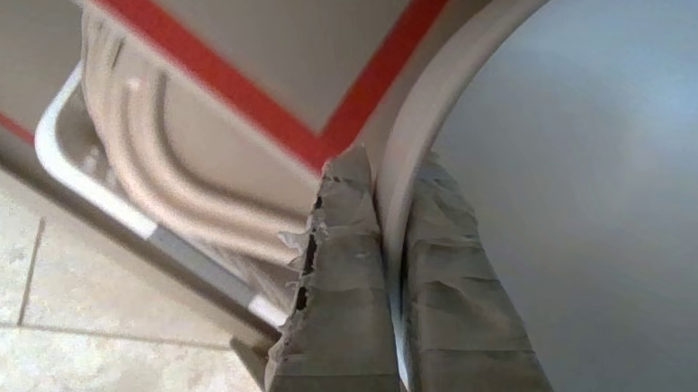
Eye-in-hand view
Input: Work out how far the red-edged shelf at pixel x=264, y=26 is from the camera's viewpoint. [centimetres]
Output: 14.9 cm
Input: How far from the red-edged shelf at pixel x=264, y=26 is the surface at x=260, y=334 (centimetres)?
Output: 45.8 cm
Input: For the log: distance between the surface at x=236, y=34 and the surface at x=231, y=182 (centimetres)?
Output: 11.1 cm
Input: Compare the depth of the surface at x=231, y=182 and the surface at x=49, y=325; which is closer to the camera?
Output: the surface at x=231, y=182
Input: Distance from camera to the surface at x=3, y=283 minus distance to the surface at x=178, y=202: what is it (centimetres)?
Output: 32.6 cm
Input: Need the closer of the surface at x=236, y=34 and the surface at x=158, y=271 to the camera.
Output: the surface at x=236, y=34
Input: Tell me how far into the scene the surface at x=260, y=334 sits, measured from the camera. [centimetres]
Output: 56.6 cm
